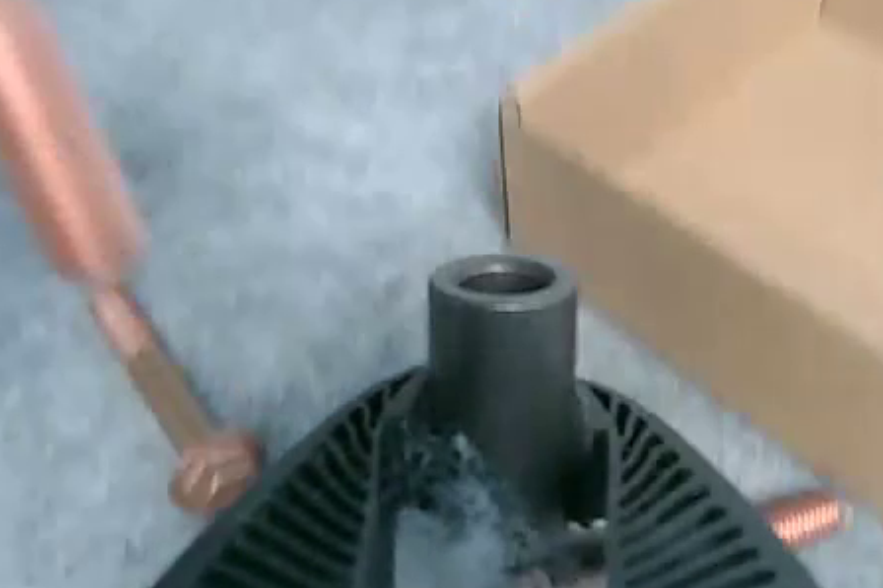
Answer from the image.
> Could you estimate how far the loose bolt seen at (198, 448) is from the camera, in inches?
7.3
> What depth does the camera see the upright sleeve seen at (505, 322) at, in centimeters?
10.9
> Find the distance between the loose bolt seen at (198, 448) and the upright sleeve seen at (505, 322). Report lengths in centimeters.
10.7
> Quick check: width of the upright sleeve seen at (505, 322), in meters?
0.016
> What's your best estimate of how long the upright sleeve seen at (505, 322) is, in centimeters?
3.1
